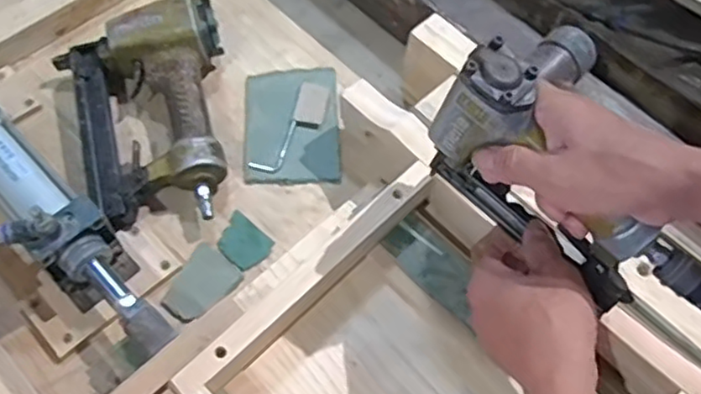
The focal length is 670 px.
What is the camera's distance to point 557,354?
0.400 meters

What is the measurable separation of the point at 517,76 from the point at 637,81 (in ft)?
1.081

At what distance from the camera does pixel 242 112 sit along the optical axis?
675mm

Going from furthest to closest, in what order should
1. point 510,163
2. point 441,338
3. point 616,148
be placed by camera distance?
point 441,338
point 510,163
point 616,148

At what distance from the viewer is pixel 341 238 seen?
0.536 meters

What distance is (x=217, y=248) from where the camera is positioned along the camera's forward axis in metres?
0.601

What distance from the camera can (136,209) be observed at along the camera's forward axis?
1.959ft

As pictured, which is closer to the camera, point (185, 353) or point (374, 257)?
point (185, 353)

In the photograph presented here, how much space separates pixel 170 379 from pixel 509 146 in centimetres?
28.9

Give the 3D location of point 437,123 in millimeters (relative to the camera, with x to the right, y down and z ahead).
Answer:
(63, -53, 485)

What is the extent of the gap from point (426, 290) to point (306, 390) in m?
0.131

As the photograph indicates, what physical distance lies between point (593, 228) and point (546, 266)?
41 millimetres

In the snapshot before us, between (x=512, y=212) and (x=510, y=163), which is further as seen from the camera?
(x=512, y=212)

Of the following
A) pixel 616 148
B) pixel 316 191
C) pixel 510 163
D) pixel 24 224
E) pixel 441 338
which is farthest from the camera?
pixel 316 191

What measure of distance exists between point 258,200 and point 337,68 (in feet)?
0.580

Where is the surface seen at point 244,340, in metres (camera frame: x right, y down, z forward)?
(-0.079, 0.108, 0.497)

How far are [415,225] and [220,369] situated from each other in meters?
0.212

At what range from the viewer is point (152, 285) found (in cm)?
57.2

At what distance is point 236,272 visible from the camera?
59.1 centimetres

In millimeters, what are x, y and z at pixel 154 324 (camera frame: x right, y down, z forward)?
(-150, 98, 508)

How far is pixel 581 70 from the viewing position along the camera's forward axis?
1.872ft

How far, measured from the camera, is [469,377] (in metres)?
0.540

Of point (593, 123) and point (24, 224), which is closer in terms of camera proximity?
point (593, 123)
